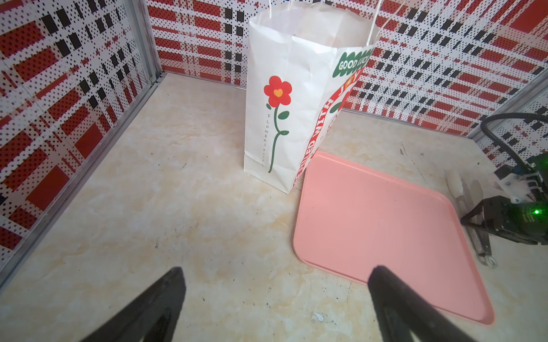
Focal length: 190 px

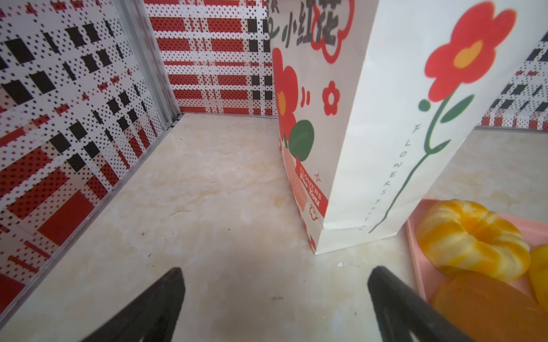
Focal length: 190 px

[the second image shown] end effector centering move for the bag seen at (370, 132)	Right: 60 millimetres and up: 53 millimetres
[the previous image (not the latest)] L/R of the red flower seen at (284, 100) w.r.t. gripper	Right
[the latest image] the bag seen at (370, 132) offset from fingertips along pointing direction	55 millimetres
